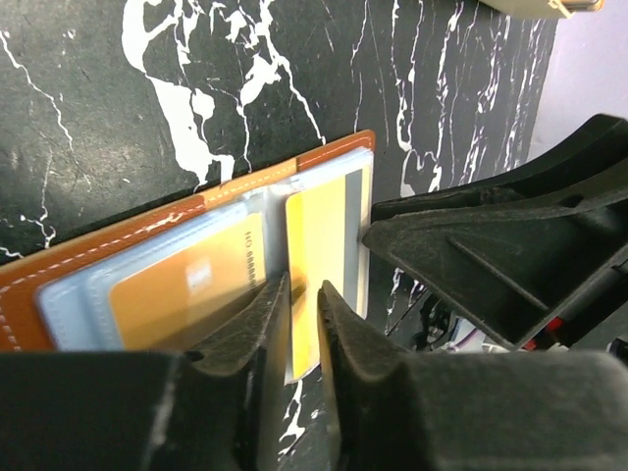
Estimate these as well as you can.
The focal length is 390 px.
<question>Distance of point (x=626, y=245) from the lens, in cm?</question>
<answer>13.9 cm.</answer>
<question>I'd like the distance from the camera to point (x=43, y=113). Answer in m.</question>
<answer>0.080 m.</answer>
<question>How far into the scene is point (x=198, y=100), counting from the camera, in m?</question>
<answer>0.108 m.</answer>
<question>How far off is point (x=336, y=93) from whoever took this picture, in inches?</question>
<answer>6.1 in.</answer>
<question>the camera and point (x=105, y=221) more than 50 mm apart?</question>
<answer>Yep.</answer>
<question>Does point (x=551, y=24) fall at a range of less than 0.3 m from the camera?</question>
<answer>Nope.</answer>
